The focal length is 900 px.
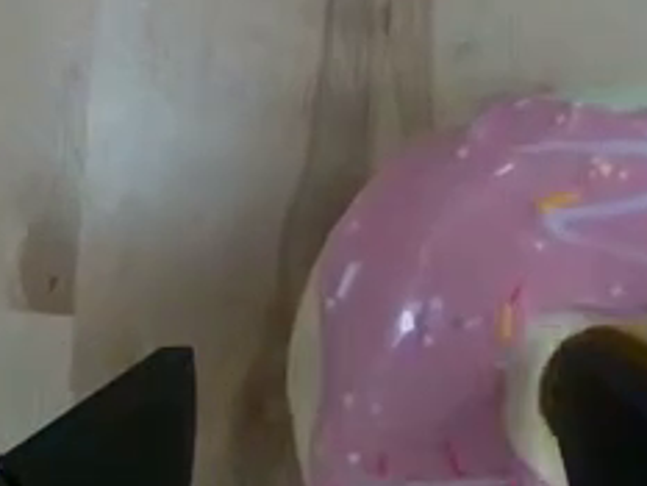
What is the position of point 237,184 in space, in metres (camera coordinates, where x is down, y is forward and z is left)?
(-0.009, 0.136, 0.013)

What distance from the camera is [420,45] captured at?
5.28 inches

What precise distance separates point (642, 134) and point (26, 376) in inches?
3.78

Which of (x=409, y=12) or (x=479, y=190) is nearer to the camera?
(x=479, y=190)

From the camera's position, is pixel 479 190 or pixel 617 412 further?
pixel 479 190

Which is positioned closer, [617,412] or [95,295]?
[617,412]

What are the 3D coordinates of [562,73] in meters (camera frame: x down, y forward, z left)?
(-0.025, 0.134, -0.035)

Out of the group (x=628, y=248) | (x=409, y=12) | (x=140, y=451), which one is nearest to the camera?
(x=140, y=451)

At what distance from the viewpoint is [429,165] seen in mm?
111

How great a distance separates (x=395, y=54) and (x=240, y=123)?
0.083 feet

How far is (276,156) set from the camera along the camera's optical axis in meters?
0.136

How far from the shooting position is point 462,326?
0.358 feet

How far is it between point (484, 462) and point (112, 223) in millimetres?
66

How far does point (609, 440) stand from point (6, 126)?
97mm

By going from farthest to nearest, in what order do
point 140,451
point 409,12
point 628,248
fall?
point 409,12 → point 628,248 → point 140,451

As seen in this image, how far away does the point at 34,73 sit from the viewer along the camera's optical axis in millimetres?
136

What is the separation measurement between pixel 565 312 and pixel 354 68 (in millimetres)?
49

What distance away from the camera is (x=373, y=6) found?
0.439ft

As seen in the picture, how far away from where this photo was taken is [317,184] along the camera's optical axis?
0.136 metres

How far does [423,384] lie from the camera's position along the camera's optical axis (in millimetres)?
110

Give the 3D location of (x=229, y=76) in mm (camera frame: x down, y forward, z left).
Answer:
(-25, 135, 14)

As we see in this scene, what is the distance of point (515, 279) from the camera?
0.109m

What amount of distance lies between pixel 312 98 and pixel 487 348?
0.048 m
